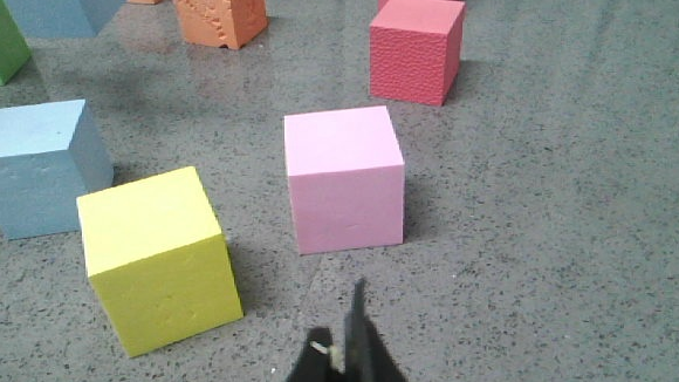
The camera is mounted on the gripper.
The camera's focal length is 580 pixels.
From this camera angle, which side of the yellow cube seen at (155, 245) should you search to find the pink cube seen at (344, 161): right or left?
right
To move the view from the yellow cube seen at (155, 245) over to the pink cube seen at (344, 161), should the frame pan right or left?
right
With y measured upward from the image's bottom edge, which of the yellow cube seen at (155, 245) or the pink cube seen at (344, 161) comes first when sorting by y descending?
the pink cube
